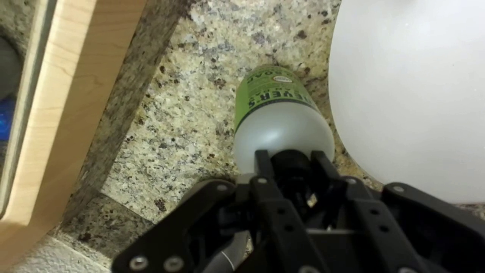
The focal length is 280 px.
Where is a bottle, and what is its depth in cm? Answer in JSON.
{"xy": [280, 124], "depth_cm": 16.7}
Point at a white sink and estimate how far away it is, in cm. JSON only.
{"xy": [409, 94], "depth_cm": 27.2}
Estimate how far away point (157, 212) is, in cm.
38.4
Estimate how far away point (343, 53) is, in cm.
26.6
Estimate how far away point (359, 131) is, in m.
0.294
